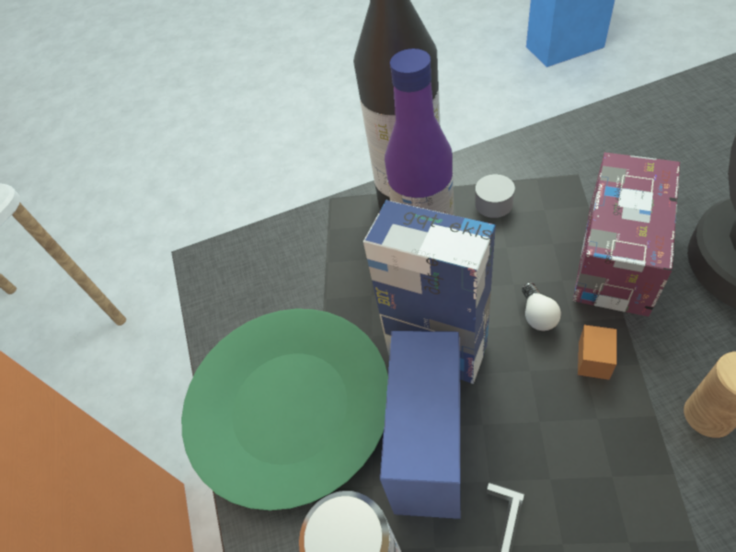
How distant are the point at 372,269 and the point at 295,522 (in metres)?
0.22

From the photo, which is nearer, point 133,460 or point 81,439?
point 81,439

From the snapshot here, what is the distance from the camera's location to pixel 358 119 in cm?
178.3

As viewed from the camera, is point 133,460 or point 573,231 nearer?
point 573,231

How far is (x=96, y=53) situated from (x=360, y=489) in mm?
2355

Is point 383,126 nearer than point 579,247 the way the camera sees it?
Yes

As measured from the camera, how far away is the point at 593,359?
1.552 ft

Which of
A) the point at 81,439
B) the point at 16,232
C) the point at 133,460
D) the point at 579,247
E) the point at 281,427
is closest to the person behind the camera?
the point at 281,427

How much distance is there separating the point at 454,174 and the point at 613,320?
25.1cm

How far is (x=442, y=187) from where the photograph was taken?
1.612ft

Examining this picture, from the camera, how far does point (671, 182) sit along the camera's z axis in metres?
0.52

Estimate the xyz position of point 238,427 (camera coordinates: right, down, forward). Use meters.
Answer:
(-0.118, 0.138, 0.508)

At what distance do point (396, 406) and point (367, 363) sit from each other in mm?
116

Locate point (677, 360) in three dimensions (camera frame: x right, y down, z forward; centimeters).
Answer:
(27.4, 7.4, 49.4)

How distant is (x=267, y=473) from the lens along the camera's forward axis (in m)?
0.48

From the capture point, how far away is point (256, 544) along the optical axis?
451 mm

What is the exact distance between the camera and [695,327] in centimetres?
51.0

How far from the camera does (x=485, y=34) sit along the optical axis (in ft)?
6.44

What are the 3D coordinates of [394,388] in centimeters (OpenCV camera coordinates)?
(1.9, 8.3, 40.9)

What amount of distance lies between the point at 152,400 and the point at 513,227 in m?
1.00

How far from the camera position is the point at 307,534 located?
1.059 feet

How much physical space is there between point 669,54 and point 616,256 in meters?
1.63

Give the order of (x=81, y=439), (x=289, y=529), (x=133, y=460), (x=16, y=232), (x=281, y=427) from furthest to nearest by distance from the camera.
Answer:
(x=16, y=232), (x=133, y=460), (x=81, y=439), (x=281, y=427), (x=289, y=529)
